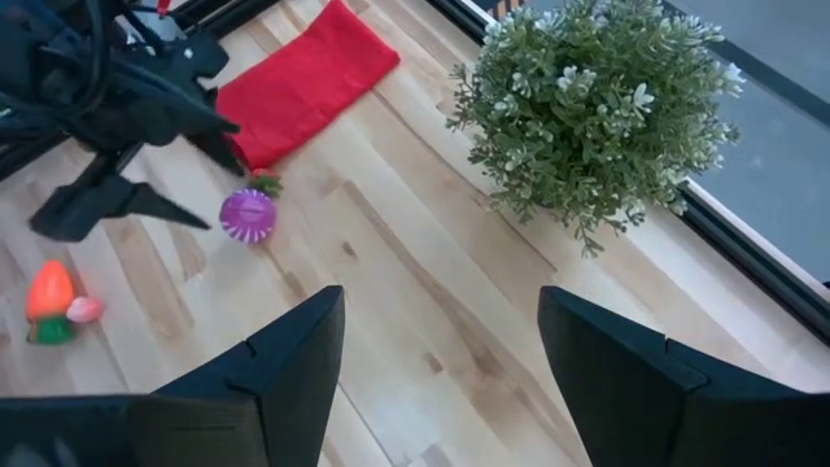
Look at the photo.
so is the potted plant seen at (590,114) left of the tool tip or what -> No.
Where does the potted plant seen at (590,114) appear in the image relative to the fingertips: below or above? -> Above.
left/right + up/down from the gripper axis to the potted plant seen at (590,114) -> 0.103 m right, 0.033 m up.
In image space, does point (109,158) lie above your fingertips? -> Yes.
